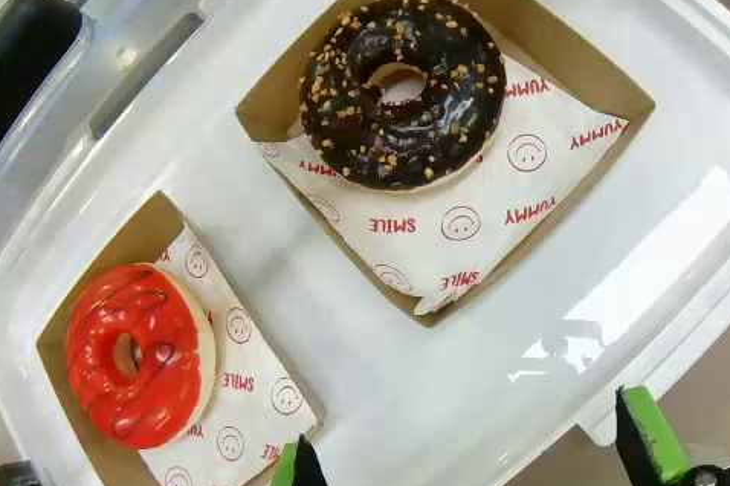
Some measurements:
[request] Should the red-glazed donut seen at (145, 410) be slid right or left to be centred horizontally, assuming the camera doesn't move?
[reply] right
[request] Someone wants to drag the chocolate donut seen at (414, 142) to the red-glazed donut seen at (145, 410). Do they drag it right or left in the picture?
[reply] left
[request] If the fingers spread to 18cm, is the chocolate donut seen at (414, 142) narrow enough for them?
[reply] yes
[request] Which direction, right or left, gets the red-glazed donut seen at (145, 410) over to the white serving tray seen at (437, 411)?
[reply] right
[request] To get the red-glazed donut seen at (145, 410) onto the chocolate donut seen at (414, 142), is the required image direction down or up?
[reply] up
